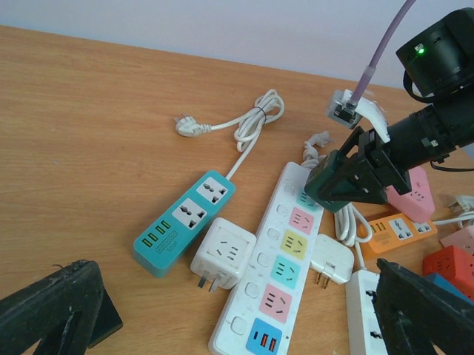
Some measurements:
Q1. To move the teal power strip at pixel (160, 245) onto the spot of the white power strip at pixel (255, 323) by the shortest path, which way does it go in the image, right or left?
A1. right

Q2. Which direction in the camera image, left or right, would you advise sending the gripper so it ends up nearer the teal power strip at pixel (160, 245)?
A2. left

